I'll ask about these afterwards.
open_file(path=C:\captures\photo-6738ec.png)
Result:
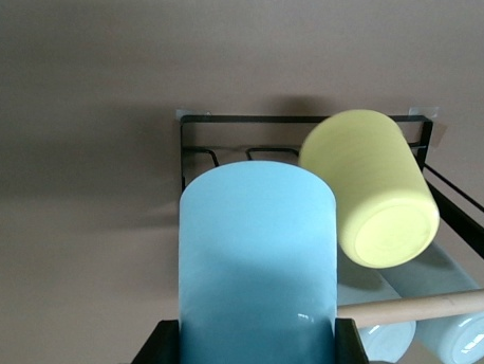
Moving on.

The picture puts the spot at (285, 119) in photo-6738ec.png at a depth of 35.4 cm.
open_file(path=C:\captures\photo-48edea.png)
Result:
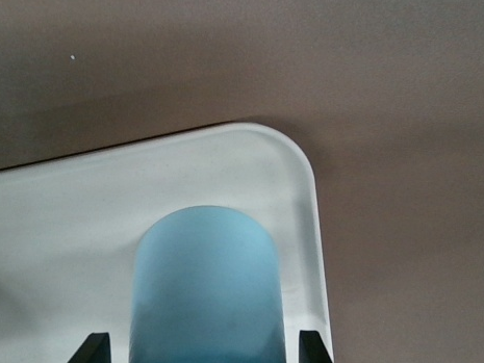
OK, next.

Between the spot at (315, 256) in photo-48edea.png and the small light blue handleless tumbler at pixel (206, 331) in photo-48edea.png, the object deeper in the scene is the spot at (315, 256) in photo-48edea.png.
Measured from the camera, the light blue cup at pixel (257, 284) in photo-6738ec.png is 14.4 cm away.
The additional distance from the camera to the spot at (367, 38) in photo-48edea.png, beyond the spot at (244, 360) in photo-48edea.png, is 5.1 cm.
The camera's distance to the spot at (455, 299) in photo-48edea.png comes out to 24.3 cm.
